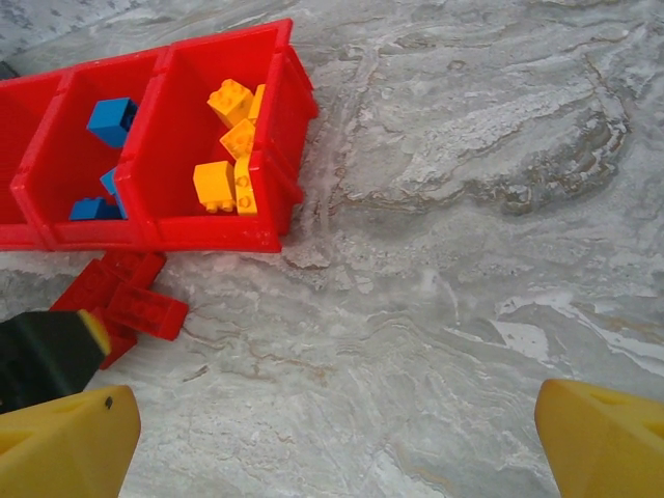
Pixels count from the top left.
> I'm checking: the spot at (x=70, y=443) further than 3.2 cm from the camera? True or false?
True
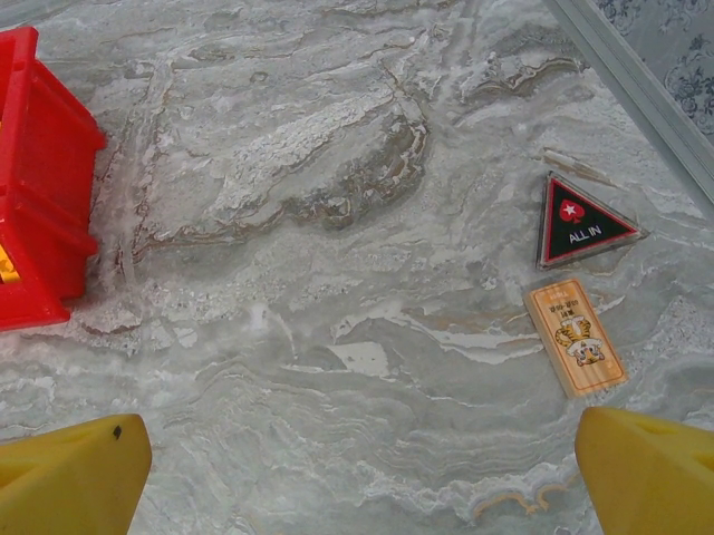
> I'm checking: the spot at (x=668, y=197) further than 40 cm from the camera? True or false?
False
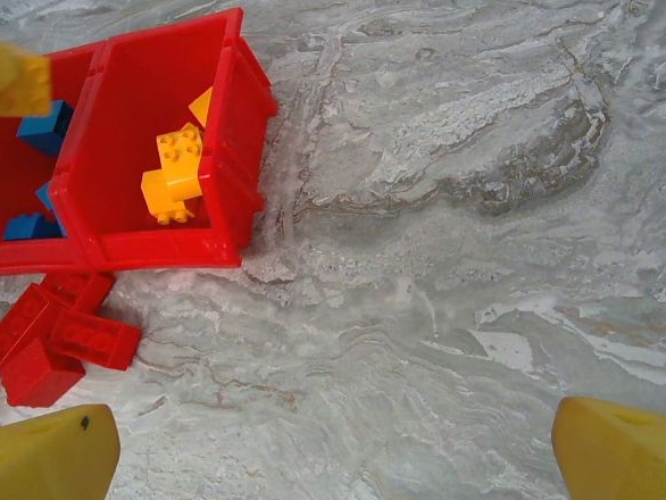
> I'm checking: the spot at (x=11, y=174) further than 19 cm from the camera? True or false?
True
